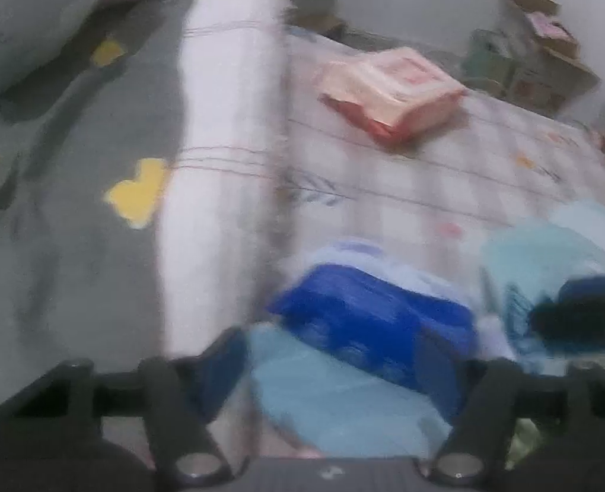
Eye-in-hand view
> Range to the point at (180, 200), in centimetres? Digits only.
26.4
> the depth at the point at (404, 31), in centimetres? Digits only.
182.0
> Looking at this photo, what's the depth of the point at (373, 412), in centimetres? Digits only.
24.9
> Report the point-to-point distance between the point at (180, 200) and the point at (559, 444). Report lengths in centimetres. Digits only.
24.4
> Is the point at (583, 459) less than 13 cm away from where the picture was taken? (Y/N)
Y
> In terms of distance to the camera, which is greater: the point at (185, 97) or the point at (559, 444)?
point at (185, 97)
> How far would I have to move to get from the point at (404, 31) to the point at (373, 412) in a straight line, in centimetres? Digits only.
194.9
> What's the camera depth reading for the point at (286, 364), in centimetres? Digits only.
25.5
